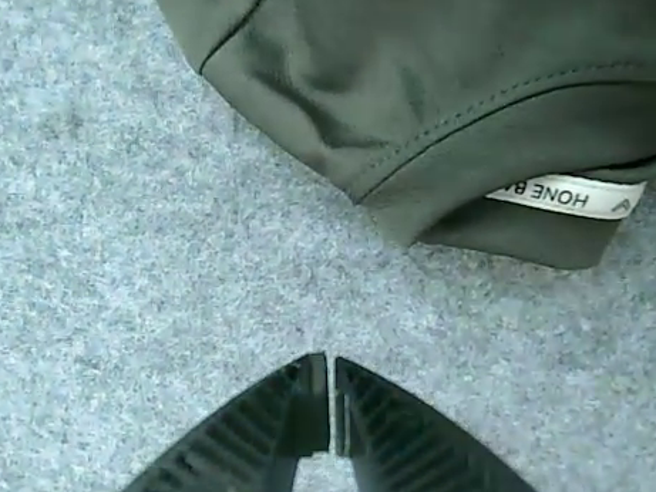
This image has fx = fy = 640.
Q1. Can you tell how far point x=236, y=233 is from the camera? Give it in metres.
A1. Point x=236, y=233 sits about 0.20 metres away.

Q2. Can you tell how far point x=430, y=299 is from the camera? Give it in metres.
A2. Point x=430, y=299 sits about 0.19 metres away.

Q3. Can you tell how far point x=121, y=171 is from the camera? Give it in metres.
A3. Point x=121, y=171 sits about 0.21 metres away.

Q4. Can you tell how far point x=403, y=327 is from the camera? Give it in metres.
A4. Point x=403, y=327 sits about 0.20 metres away.

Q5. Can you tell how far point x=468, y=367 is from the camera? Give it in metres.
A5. Point x=468, y=367 sits about 0.20 metres away.

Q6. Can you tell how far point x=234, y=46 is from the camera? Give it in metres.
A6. Point x=234, y=46 sits about 0.17 metres away.

